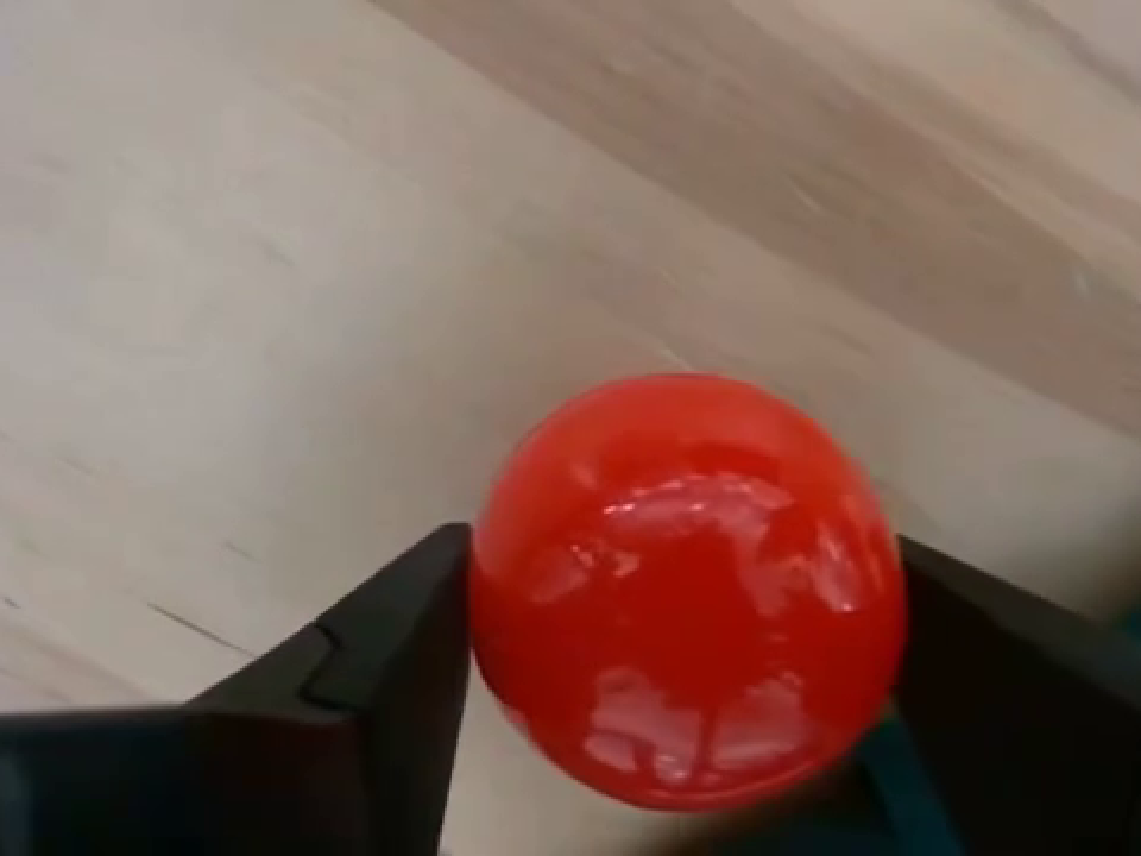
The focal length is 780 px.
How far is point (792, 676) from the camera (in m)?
0.081
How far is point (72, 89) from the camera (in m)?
0.112
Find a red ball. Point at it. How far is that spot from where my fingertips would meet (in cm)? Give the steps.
Where the fingertips would meet: pixel (673, 566), depth ≈ 10.9 cm
Red ball: pixel (690, 583), depth ≈ 8.1 cm
Forward = object depth - fingertip depth = 8.1 - 10.9 = -2.8 cm
Right of the fingertips ≈ -0.1 cm
Down from the fingertips ≈ -0.3 cm
Total distance = sqrt(forward^2 + right^2 + down^2) = sqrt((-2.8)^2 + (-0.1)^2 + (-0.3)^2) = 2.8 cm
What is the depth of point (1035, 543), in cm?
13.1
